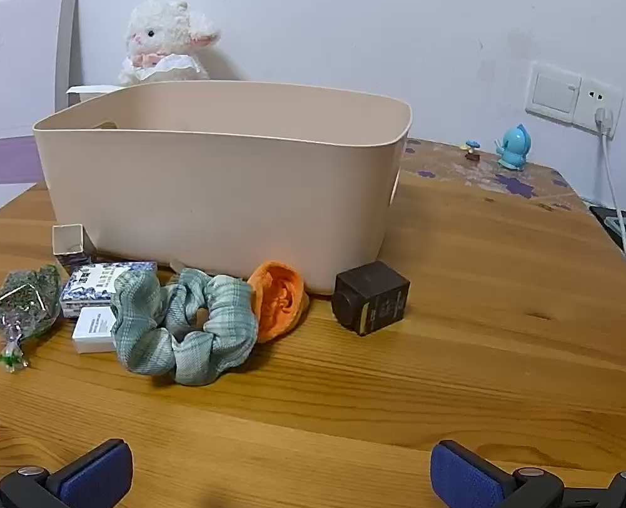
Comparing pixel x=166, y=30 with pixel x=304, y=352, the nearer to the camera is pixel x=304, y=352.
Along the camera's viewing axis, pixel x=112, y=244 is 35.0 cm out.
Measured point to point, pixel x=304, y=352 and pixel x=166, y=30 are 56.9 cm apart.
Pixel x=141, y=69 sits 64.2 cm from the camera.
